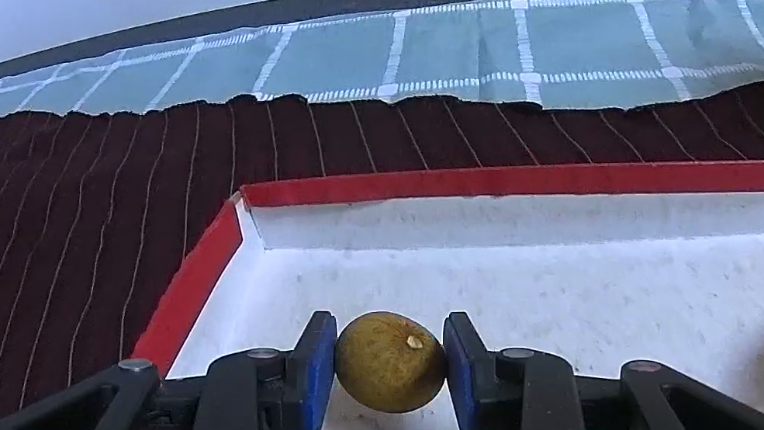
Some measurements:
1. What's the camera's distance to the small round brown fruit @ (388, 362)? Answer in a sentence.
Seen from the camera, the small round brown fruit @ (388, 362) lies at a depth of 13.3cm.
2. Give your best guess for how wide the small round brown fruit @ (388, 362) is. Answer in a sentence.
To fit around the small round brown fruit @ (388, 362), the fingers should spread 2.8cm.
